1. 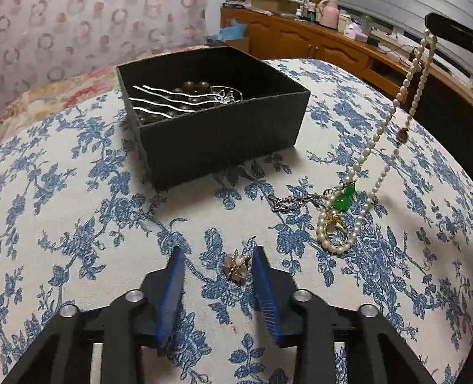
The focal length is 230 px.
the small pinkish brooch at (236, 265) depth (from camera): 127 mm.
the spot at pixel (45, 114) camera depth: 714 mm.
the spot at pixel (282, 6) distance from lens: 1280 mm.
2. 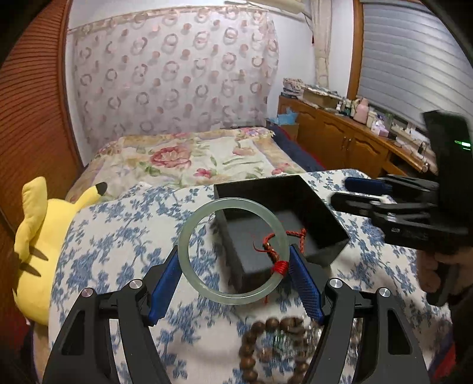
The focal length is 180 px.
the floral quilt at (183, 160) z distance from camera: 981 mm.
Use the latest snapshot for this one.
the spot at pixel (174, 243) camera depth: 226 mm.
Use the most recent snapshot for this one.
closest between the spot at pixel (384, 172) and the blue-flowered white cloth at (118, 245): The blue-flowered white cloth at (118, 245).
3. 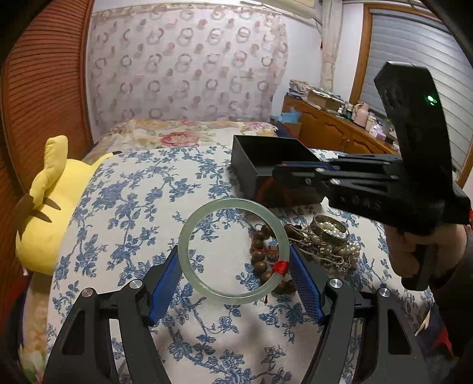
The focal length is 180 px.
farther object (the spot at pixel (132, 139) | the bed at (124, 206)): The spot at pixel (132, 139).
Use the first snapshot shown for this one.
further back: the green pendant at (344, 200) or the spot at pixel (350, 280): The green pendant at (344, 200).
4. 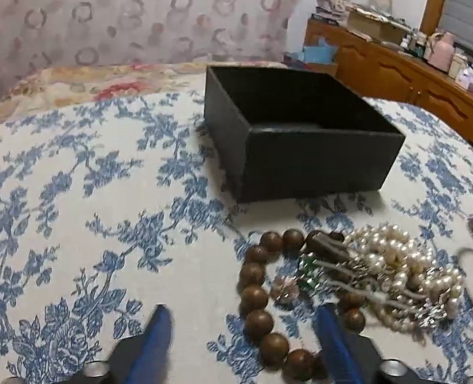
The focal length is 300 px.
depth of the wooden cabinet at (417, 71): 1281 mm.
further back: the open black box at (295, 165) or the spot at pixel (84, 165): The spot at pixel (84, 165).
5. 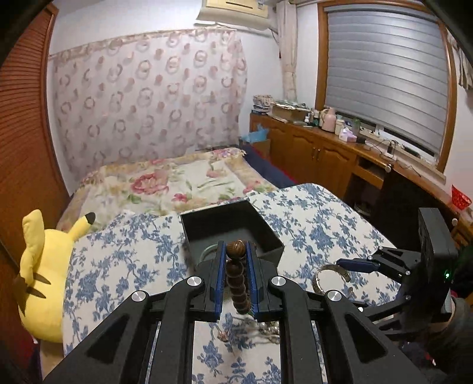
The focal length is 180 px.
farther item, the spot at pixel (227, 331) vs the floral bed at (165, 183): The floral bed at (165, 183).
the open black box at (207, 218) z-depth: 324 mm.
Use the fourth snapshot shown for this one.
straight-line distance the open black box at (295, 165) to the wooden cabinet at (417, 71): 1542 mm.
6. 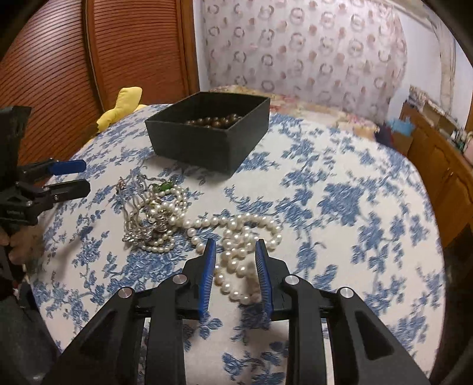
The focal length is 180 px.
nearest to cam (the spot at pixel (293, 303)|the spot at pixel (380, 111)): The spot at pixel (293, 303).
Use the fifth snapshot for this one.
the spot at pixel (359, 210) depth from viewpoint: 1369 mm.
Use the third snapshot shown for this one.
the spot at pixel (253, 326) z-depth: 135 mm.
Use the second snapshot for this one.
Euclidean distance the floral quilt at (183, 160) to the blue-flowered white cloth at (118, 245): 834 mm.
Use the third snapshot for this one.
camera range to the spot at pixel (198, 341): 119 mm.
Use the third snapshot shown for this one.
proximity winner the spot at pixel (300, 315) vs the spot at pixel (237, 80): The spot at pixel (300, 315).
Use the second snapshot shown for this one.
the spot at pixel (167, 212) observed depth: 269 mm.
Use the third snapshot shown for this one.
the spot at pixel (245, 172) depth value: 254 mm.
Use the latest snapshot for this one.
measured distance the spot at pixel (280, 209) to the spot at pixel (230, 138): 83 mm.
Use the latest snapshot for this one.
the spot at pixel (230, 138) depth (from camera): 169 mm.
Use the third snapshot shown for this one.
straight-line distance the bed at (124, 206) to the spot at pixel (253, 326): 218 mm.
